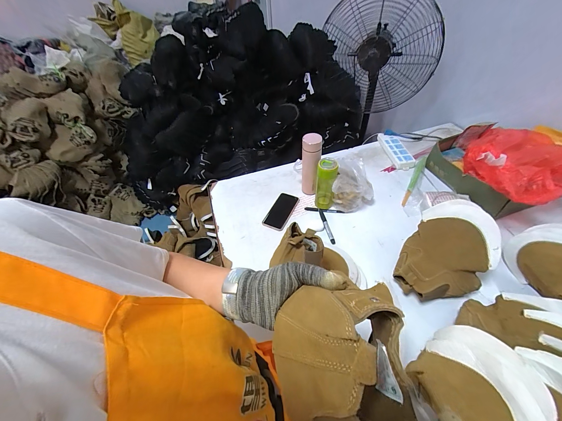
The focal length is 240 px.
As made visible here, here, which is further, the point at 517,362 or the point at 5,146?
the point at 5,146

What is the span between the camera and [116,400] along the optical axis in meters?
0.161

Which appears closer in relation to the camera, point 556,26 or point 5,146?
point 556,26

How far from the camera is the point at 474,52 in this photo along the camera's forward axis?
1.066m

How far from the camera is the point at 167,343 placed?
0.216m

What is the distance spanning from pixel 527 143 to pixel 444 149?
243mm

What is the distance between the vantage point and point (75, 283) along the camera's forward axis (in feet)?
0.602

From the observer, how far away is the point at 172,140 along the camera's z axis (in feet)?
5.403

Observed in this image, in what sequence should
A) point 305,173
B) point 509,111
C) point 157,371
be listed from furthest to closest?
point 509,111, point 305,173, point 157,371

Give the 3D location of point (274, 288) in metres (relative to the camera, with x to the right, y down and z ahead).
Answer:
(-0.008, 0.092, 0.280)

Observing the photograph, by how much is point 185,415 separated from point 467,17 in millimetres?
1546

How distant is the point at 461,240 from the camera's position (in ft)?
2.021

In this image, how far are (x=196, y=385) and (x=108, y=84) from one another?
7.384 ft

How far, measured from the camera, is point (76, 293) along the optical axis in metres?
0.181

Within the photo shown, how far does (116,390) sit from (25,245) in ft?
0.407

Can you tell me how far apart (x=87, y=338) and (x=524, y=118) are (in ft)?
5.927

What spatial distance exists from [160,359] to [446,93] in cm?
159.0

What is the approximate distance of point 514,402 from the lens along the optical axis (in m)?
0.341

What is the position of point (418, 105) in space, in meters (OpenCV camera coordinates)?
(0.760, -0.580, 1.313)

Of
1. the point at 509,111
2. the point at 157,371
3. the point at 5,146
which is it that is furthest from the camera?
the point at 5,146

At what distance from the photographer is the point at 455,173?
862 millimetres

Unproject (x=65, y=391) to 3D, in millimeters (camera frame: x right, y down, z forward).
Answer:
(-127, 107, 140)
